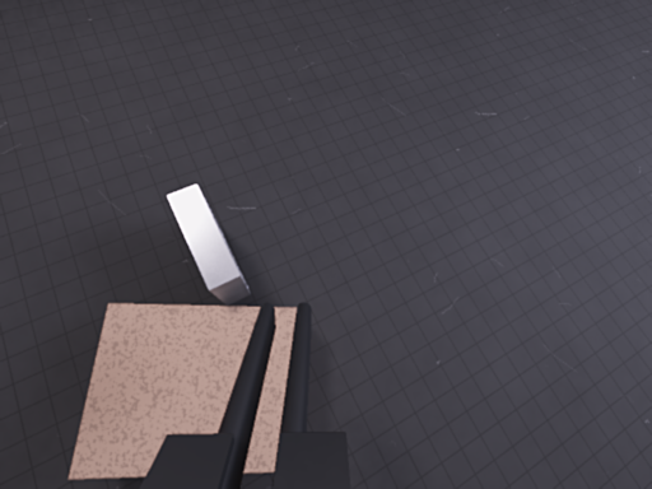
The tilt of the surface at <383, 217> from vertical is 90°.
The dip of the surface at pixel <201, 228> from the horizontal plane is 0°.
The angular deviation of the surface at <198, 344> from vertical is 90°.
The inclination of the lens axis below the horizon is 70°.
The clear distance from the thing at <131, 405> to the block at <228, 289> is 0.6 cm.
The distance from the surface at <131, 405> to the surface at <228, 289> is 8.6 cm.
